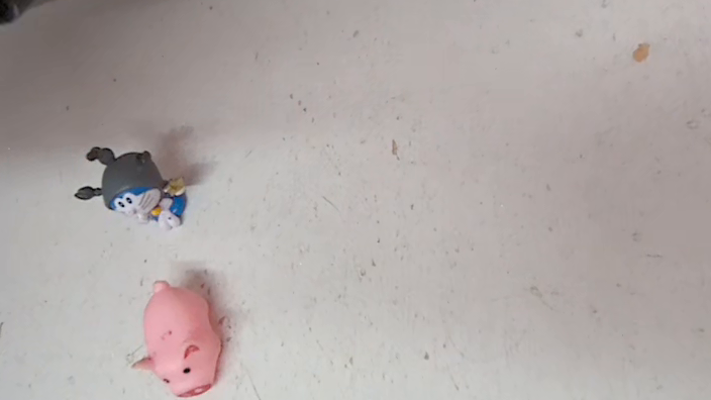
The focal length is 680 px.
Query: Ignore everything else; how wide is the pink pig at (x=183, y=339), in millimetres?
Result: 35 mm
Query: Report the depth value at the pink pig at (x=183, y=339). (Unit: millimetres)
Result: 308 mm
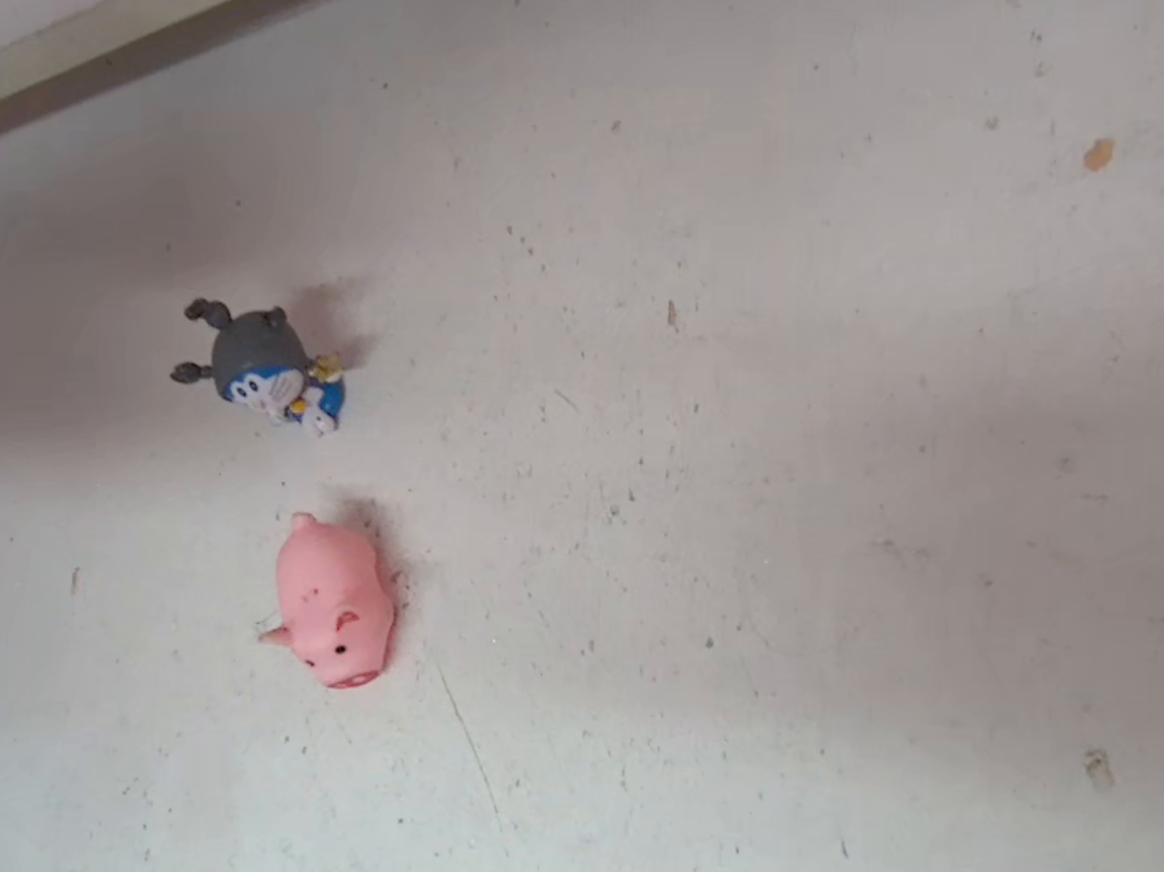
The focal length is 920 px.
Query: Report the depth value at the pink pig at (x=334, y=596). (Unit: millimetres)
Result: 275 mm
